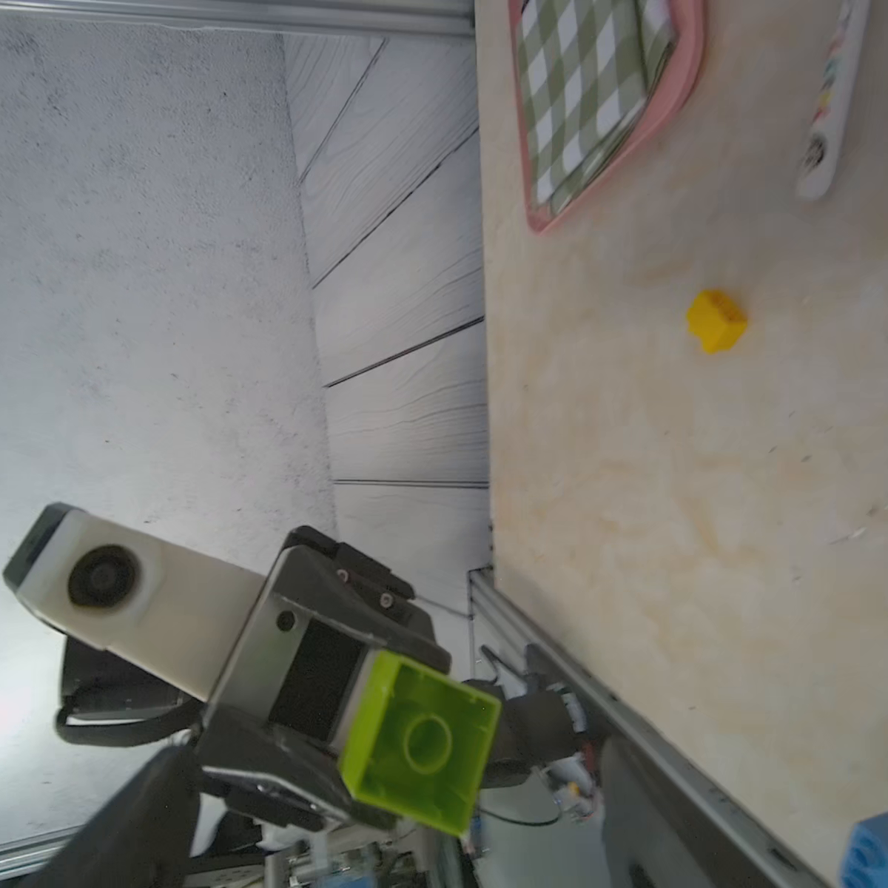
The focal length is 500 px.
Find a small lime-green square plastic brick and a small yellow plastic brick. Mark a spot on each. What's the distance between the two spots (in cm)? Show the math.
Small lime-green square plastic brick: at (422, 729), depth: about 12.0 cm
Small yellow plastic brick: at (713, 316), depth: about 29.8 cm
Difference across the image: about 23.3 cm
Depth difference = 29.8 - 12.0 = 17.8 cm
Straight-line distance = sqrt(difference across the image^2 + depth difference^2) = sqrt(23.3^2 + 17.8^2) = 29.3 cm
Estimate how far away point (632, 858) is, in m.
0.079
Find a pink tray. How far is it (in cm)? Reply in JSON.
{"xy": [644, 127], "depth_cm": 35.2}
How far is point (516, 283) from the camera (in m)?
0.562
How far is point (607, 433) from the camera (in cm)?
43.0
